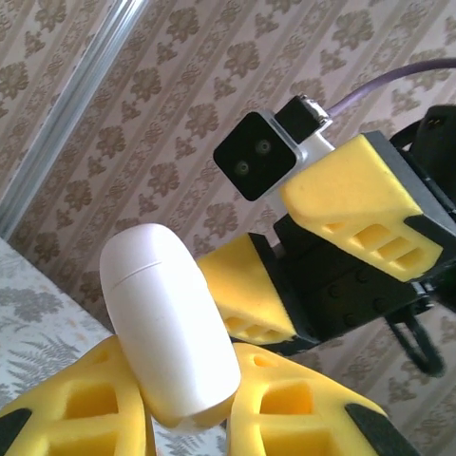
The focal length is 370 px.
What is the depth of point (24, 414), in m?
0.060
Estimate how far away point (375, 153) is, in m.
0.122
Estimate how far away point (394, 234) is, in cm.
11.9
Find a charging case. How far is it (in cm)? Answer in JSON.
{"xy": [164, 323], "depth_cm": 6.6}
